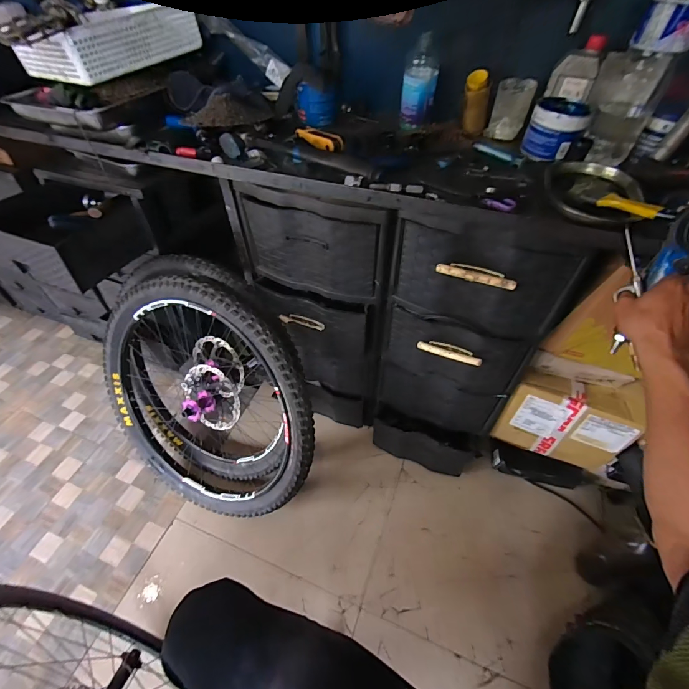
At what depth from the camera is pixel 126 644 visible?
2.597ft

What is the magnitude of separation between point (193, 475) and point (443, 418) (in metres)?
0.77

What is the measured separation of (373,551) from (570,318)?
797mm

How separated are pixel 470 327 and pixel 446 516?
60.3cm

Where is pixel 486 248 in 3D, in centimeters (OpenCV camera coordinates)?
(25.3, -17.1, 63.4)

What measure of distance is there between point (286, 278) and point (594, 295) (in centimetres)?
63.6

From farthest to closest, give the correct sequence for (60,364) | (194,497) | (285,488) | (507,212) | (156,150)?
(60,364) > (194,497) > (285,488) > (156,150) > (507,212)

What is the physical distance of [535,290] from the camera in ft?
2.13

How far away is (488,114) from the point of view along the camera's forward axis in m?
0.78

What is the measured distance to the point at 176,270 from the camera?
880 mm

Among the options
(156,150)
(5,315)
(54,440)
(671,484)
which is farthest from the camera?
(5,315)

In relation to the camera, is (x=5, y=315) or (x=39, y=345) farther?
(x=5, y=315)

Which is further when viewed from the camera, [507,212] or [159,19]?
[159,19]

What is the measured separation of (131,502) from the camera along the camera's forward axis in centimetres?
108.6

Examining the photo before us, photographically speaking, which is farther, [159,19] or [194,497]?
[194,497]

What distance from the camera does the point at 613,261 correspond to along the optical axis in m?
0.62

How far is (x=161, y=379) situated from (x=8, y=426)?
527 mm

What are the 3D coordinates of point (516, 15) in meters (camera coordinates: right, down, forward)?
(0.336, -0.646, 0.698)

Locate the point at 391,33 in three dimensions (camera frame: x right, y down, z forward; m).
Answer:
(0.101, -0.670, 0.768)

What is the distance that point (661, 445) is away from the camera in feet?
1.28

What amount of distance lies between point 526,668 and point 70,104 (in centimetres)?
158.5

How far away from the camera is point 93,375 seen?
1.40 meters

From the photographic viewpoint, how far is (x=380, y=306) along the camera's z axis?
819 mm
